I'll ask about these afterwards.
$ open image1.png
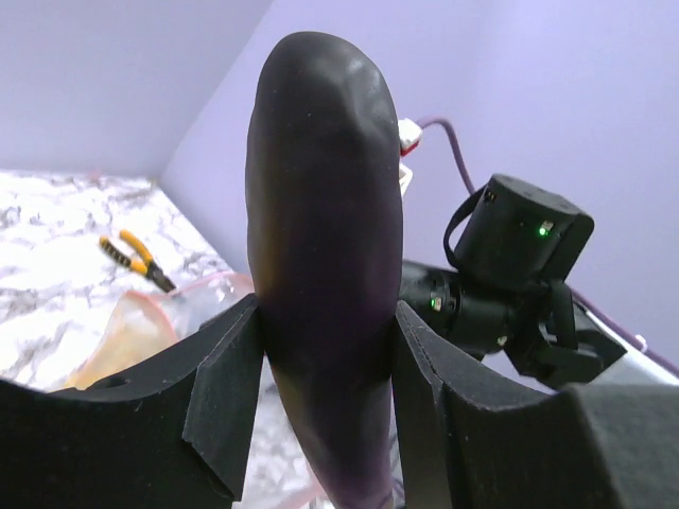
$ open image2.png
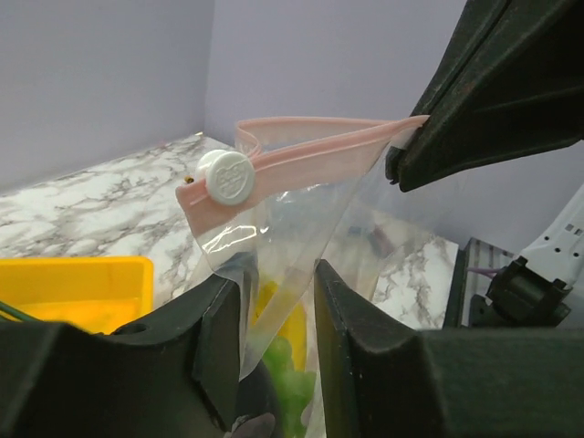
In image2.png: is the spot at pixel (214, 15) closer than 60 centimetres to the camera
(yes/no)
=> no
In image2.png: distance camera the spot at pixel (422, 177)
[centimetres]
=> I'd estimate 13.9 centimetres.
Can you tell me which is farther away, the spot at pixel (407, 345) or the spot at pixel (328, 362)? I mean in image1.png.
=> The spot at pixel (328, 362) is more distant.
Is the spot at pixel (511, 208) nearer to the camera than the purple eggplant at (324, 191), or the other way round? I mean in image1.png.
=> Going with the purple eggplant at (324, 191).
